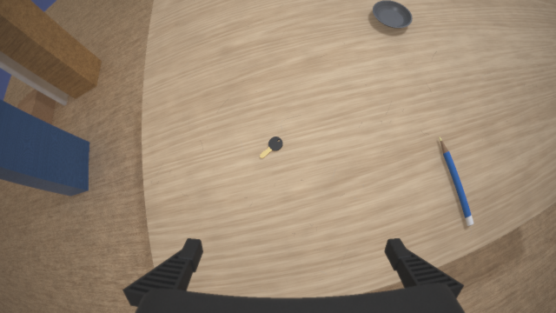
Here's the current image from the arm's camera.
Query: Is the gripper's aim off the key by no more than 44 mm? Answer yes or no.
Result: yes
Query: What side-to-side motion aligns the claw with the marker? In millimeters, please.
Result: The TCP must translate sideways to align with the marker, by 257 mm right.
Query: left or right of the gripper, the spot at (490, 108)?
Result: Relative to my fingers, the spot at (490, 108) is on my right.
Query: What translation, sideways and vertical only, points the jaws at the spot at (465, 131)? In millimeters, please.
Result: Aiming the tool tip at the spot at (465, 131) without moving forward requires 297 mm right and 15 mm up.
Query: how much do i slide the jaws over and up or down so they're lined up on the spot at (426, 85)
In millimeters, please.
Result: Aligning the claw with the spot at (426, 85) in the gripper's own frame takes 241 mm right and 80 mm up.
